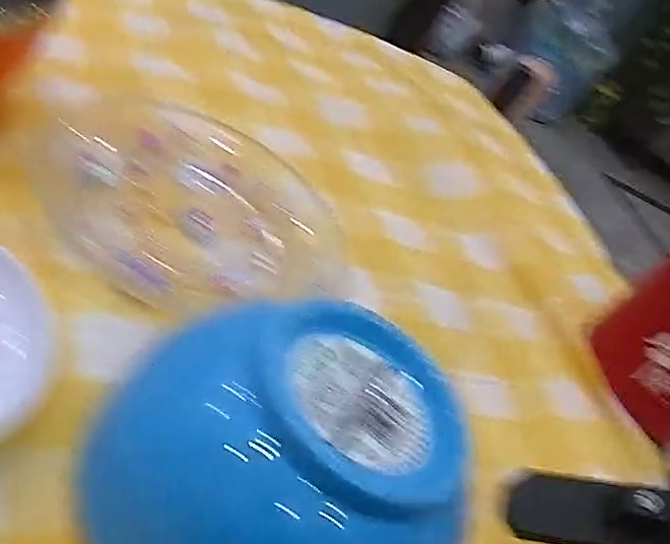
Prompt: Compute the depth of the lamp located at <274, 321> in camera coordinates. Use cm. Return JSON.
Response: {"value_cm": null}

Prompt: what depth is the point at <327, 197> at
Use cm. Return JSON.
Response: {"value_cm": 42.0}

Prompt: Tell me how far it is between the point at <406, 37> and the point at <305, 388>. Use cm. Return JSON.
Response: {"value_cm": 207.1}

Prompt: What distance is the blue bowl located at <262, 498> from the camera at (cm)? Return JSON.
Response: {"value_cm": 17.1}

